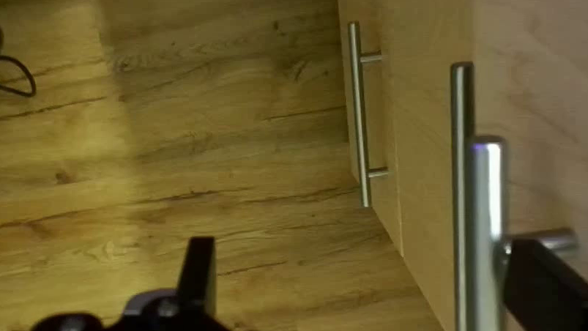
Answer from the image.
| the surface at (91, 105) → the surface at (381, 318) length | 29.0 in. |
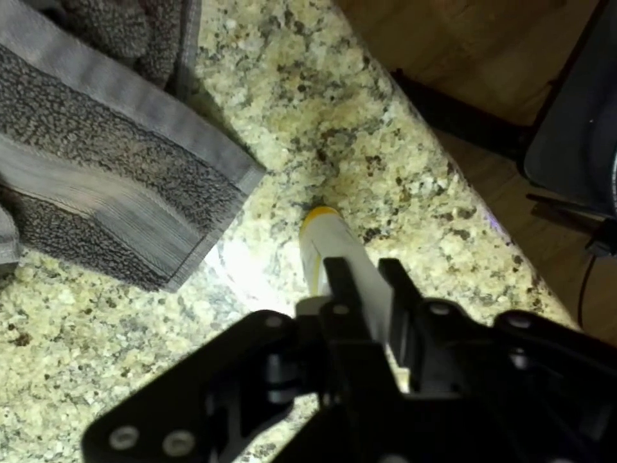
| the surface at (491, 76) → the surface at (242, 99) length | 38.9 in. |
